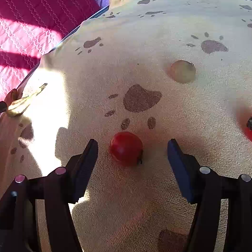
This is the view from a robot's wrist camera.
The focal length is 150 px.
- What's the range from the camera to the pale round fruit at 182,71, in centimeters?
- about 14.9 centimeters
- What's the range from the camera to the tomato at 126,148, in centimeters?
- about 11.4 centimeters
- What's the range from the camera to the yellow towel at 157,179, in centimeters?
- about 11.0 centimeters
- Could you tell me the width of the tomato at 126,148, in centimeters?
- about 2.9 centimeters
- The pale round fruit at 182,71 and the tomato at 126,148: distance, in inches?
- about 3.9 inches
